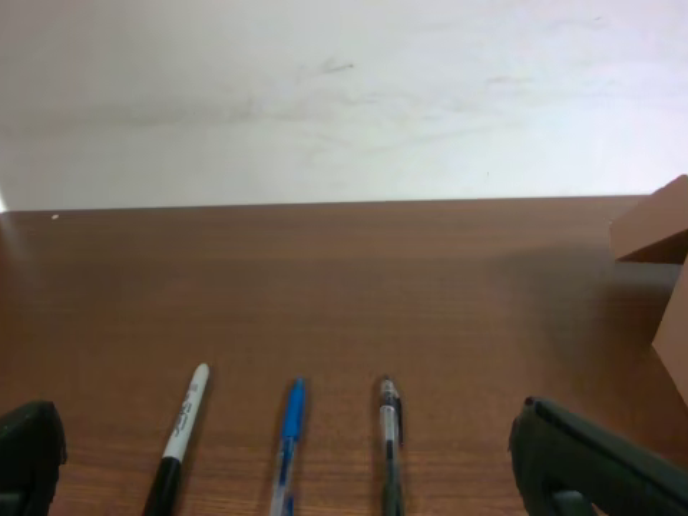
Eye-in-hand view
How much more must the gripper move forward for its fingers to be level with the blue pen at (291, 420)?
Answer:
15 centimeters
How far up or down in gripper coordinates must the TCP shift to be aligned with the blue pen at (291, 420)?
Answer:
Down 15 centimeters
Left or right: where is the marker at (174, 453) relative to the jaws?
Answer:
Left
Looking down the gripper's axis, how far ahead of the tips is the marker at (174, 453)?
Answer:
13 centimeters
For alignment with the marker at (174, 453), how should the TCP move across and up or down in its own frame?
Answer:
Left 7 centimeters / down 16 centimeters
